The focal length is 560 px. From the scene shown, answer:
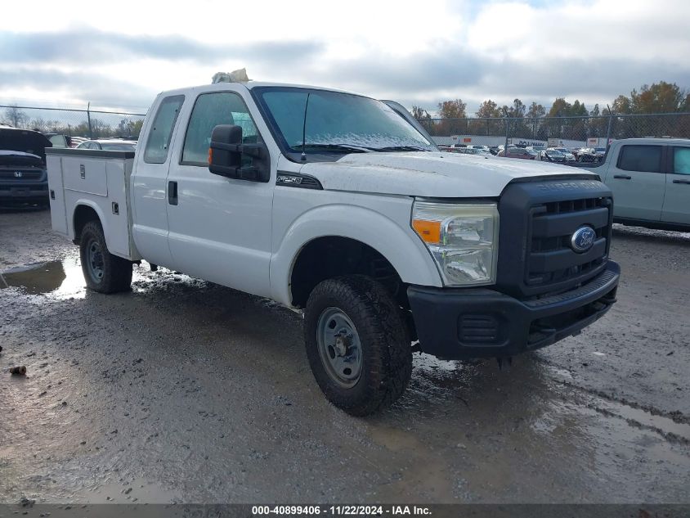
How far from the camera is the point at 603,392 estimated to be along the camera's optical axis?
3831mm

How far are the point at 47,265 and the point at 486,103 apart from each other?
7442 centimetres

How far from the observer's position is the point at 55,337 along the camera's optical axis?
189 inches

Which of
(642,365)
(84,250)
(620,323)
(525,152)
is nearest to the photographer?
(642,365)

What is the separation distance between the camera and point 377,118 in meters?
4.55

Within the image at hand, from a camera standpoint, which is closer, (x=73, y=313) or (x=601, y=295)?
(x=601, y=295)

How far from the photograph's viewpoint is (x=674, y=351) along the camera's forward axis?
456 cm

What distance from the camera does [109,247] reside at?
222 inches

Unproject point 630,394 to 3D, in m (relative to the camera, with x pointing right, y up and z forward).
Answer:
(1.95, -0.93, 3.80)

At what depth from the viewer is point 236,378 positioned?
13.2 ft

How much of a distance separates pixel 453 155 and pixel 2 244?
804 centimetres

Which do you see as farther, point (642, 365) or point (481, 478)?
point (642, 365)

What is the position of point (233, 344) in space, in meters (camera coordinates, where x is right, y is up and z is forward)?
(-0.94, -0.72, 4.68)

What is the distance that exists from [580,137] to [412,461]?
2136cm

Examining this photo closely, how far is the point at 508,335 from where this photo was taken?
9.48ft

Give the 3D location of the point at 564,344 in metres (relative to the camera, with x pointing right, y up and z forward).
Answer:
(1.86, -0.73, 4.72)

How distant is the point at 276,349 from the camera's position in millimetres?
4598

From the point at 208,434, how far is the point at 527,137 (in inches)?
828

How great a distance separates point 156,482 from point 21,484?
2.25ft

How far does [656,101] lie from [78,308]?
5933cm

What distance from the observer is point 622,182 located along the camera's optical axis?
9.89 meters

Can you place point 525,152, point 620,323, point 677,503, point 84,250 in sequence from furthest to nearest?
point 525,152
point 84,250
point 620,323
point 677,503

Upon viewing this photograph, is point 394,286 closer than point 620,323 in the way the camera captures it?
Yes
